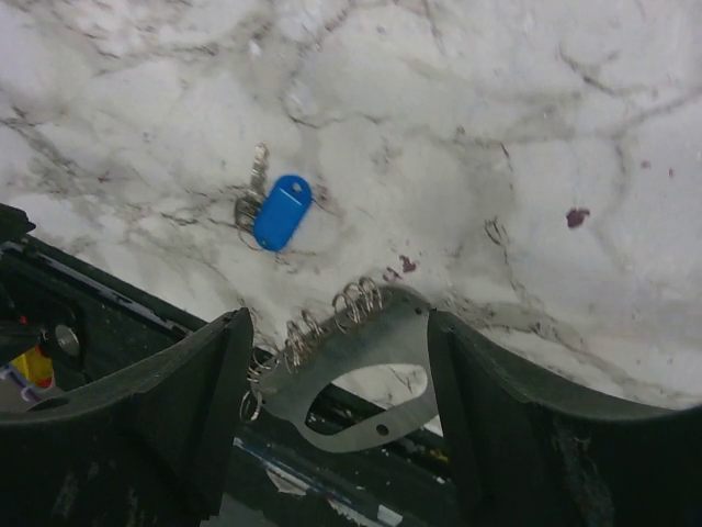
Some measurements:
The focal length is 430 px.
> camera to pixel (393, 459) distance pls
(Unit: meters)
0.268 meters
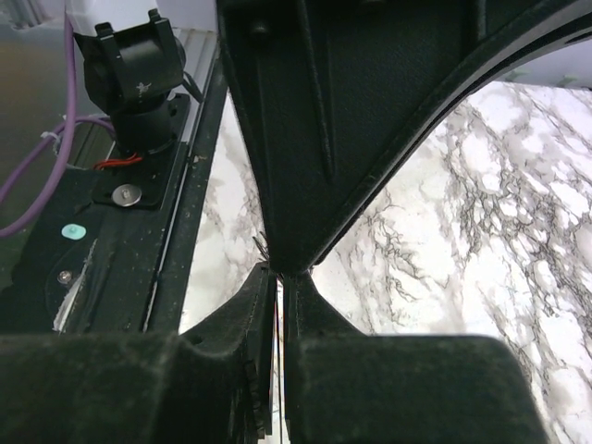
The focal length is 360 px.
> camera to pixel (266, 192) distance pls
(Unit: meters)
0.098 meters
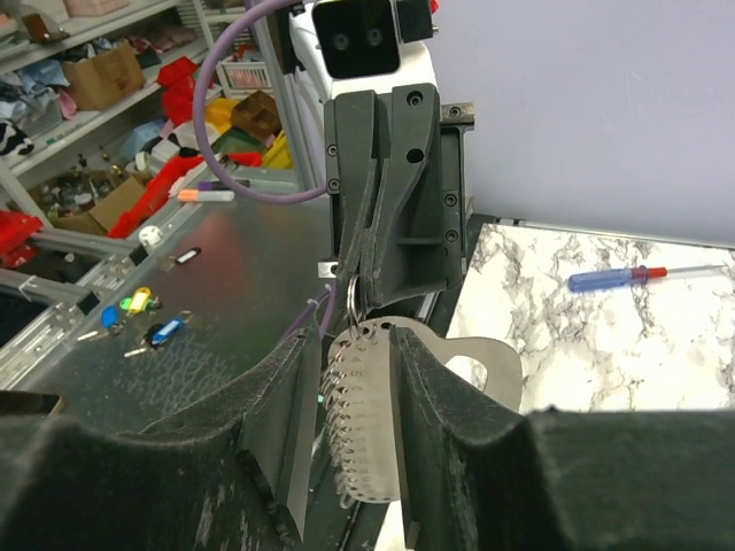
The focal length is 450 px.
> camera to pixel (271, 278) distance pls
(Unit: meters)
0.694 meters
